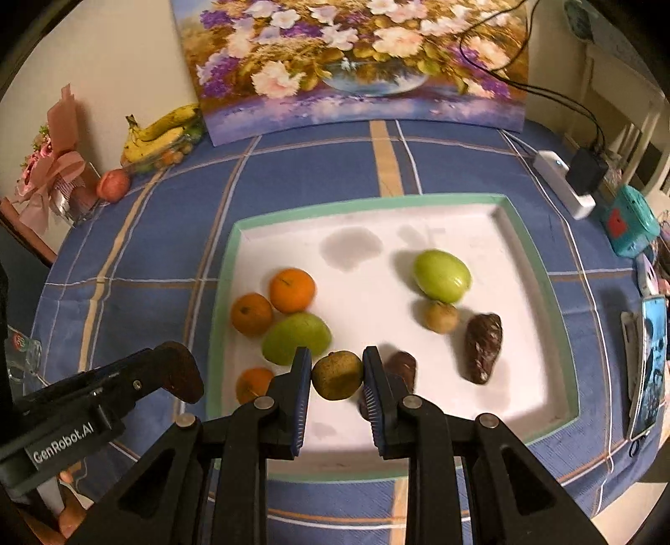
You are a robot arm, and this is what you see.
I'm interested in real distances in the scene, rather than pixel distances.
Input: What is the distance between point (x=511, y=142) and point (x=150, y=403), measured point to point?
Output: 62.3cm
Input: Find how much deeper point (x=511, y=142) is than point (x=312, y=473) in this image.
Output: 15.4cm
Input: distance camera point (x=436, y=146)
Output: 30.3cm
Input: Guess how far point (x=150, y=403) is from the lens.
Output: 19.5cm
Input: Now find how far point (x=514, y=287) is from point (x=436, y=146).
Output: 22.6cm
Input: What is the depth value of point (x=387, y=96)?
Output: 32.1cm
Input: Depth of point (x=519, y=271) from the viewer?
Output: 20.5cm
